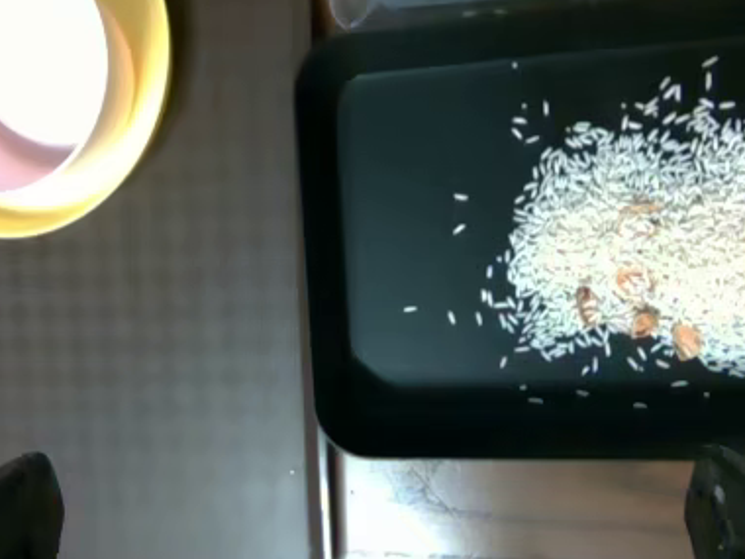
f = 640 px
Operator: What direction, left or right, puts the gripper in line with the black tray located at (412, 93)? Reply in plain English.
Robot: Horizontally, the black tray located at (412, 93) is offset from the gripper to the right.
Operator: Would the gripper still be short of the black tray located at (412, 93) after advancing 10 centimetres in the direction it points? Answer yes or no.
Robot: yes
